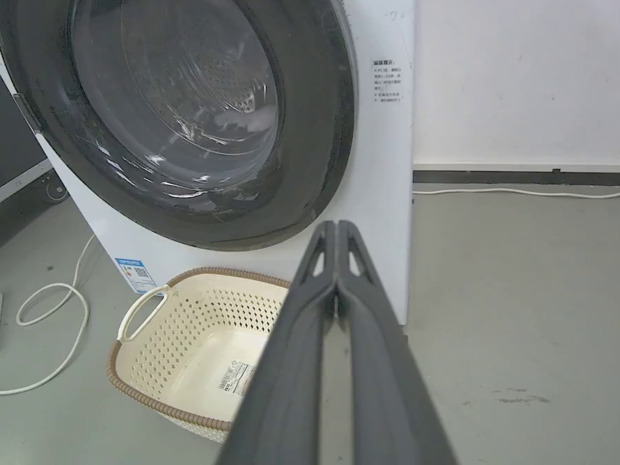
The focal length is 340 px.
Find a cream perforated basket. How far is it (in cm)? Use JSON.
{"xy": [182, 363], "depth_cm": 63.5}
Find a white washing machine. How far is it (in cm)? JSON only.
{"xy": [207, 79], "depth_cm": 46.3}
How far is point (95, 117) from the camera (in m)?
0.500
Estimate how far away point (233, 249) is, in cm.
53.8
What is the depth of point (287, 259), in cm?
58.4
